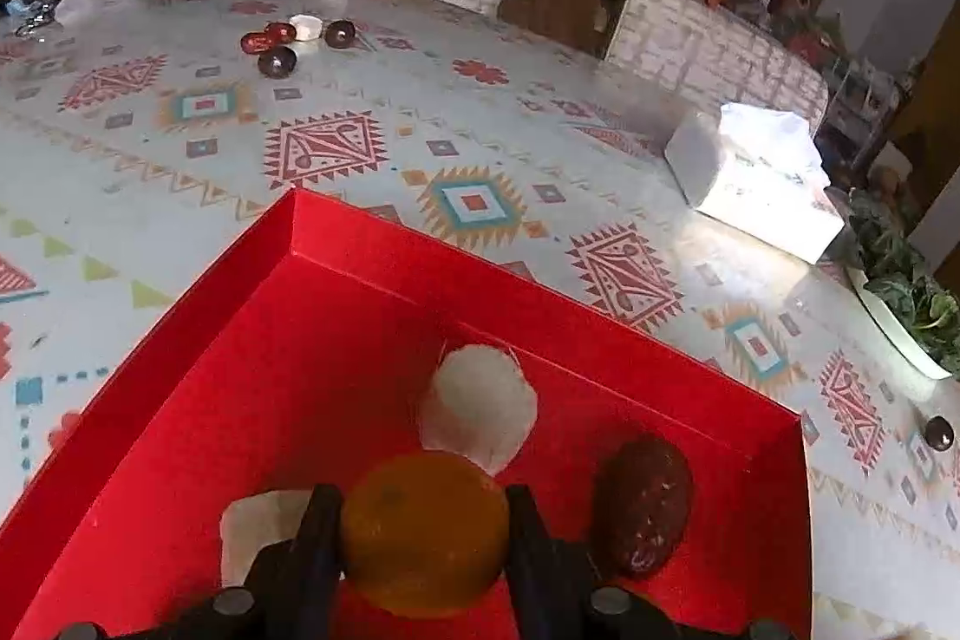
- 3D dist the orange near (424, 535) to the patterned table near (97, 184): 24.7 centimetres
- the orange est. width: 3.4 centimetres
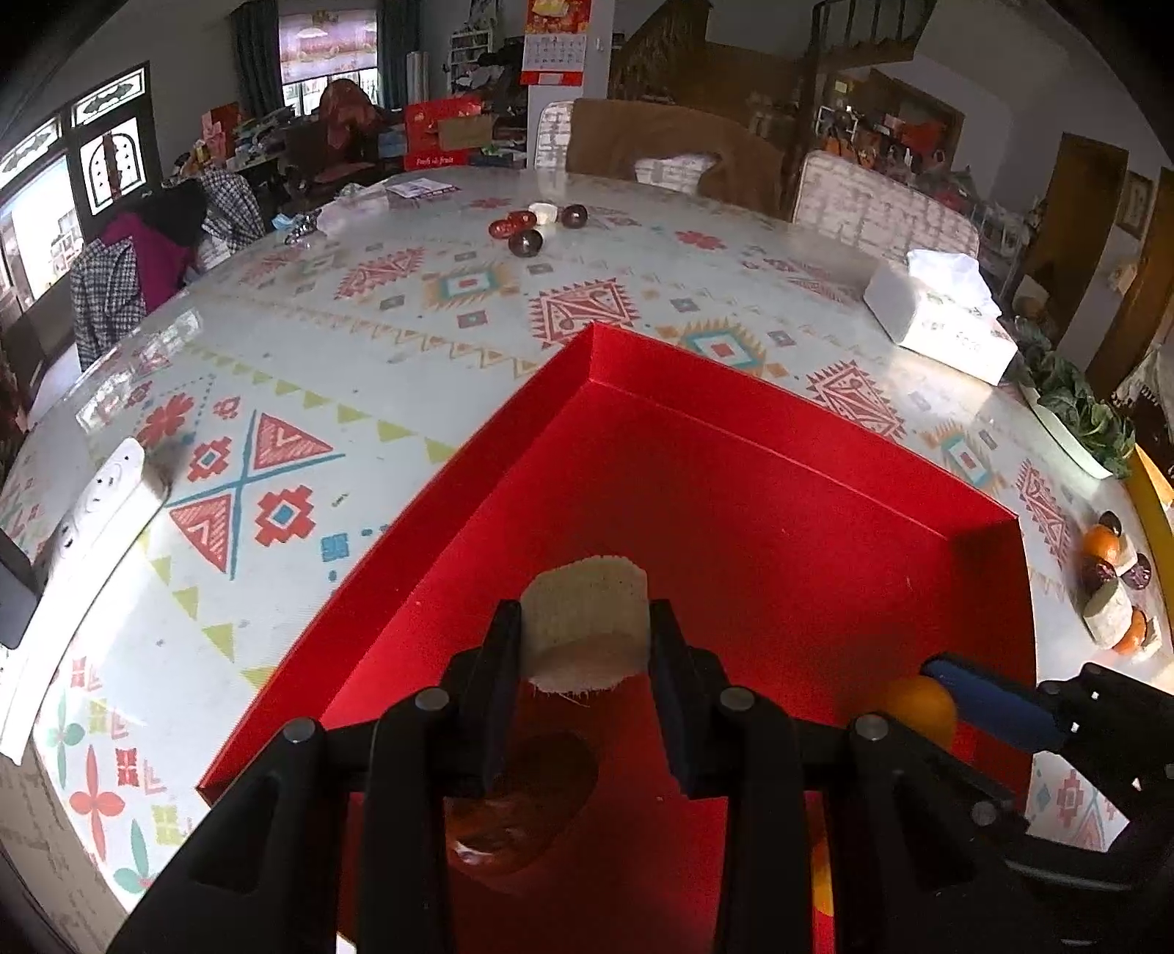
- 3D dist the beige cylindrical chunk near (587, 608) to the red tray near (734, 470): 11.5 centimetres
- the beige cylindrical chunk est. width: 3.0 centimetres
